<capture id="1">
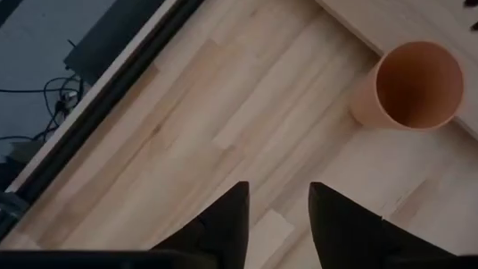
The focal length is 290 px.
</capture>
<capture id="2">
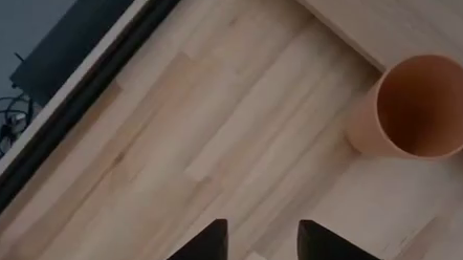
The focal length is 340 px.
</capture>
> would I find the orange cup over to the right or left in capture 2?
Right
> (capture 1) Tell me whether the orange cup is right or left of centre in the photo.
Right
